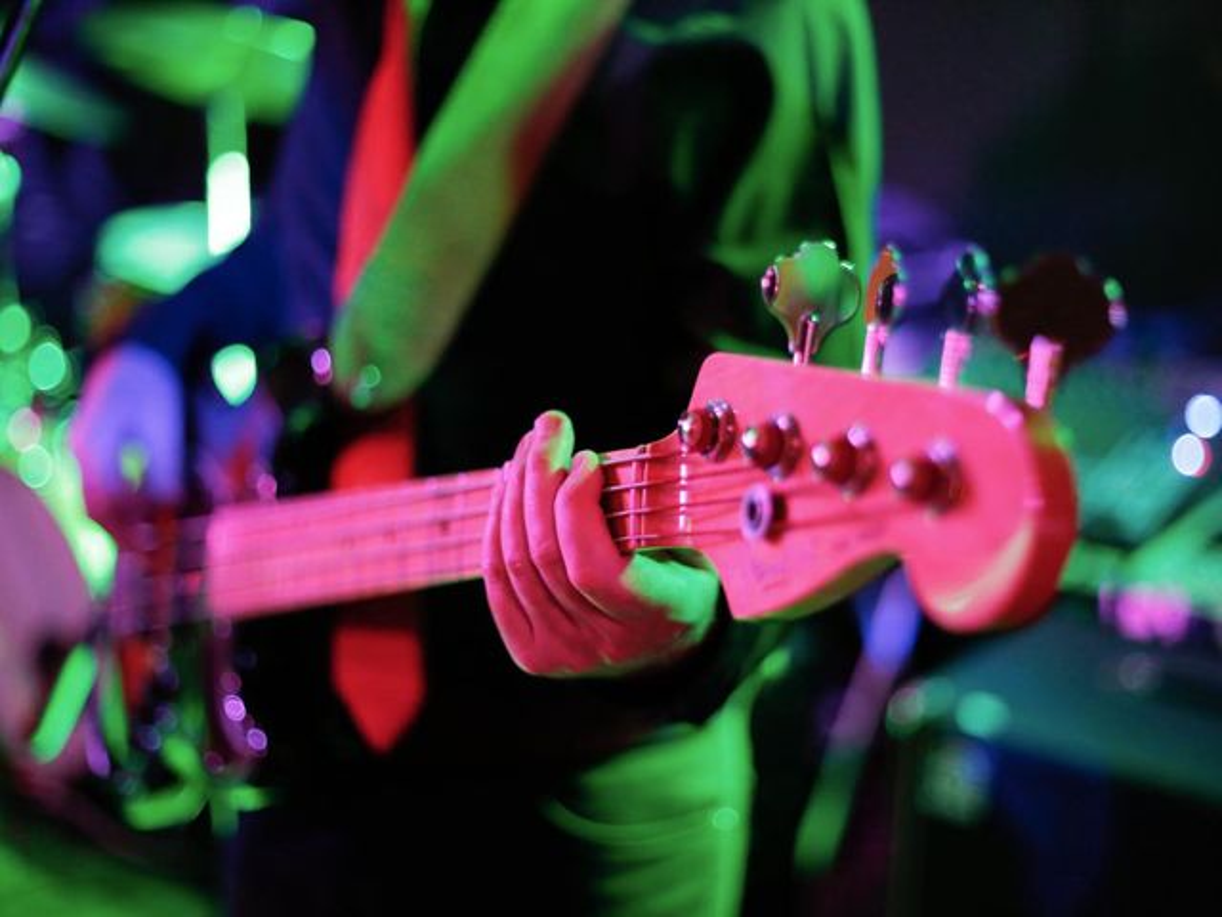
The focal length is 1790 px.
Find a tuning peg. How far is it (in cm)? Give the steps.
Location: (1056, 318)
Endpoints: (1026, 400), (1087, 264)
Size in the image = √((1087 − 1026)² + (400 − 264)²) = 149 px
Actual size ≈ 6.8 cm
Distance = focal length × actual size ÷ size in the image = 1790 × 6.8 ÷ 149 = 81.7 cm
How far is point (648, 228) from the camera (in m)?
1.095
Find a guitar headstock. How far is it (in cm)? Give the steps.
Location: (871, 491)
Endpoints: (665, 449), (1074, 526)
Size in the image = √((1074 − 665)² + (526 − 449)²) = 416 px
Actual size ≈ 18.1 cm
Distance = focal length × actual size ÷ size in the image = 1790 × 18.1 ÷ 416 = 77.9 cm
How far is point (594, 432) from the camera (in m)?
1.012
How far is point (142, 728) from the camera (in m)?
1.399
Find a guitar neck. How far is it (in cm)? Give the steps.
Location: (403, 537)
Endpoints: (205, 568), (674, 488)
Size in the image = √((674 − 205)² + (568 − 488)²) = 476 px
Actual size ≈ 29.2 cm
Distance = focal length × actual size ÷ size in the image = 1790 × 29.2 ÷ 476 = 109.8 cm
